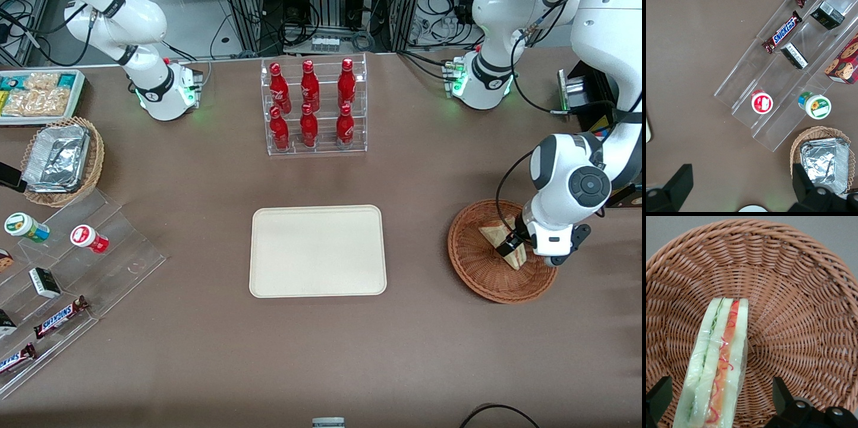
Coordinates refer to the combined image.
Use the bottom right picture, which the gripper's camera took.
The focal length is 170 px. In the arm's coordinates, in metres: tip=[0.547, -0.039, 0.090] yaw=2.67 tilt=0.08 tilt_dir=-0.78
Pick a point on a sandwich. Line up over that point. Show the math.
Sandwich: at (720, 366)
Spot straight below the gripper: (723, 379)
Gap right in the picture ≈ -0.003 m
Gap up in the picture ≈ 0.013 m
Picture right, in the arm's axes = (cos(yaw), sin(yaw)) = (cos(2.67), sin(2.67)) = (-0.891, 0.454)
Picture up, in the arm's axes = (-sin(yaw), cos(yaw)) = (-0.454, -0.891)
Move = gap right · picture right + gap up · picture up = -0.003 · (-0.891, 0.454) + 0.013 · (-0.454, -0.891) = (-0.003, -0.013) m
New position = tip + move = (0.547, -0.039) + (-0.003, -0.013) = (0.544, -0.052) m
Length of the move = √((-0.003)² + (-0.013)²) = 0.013 m
Lined up to begin with (within 0.02 m)? 0.013 < 0.02, so yes
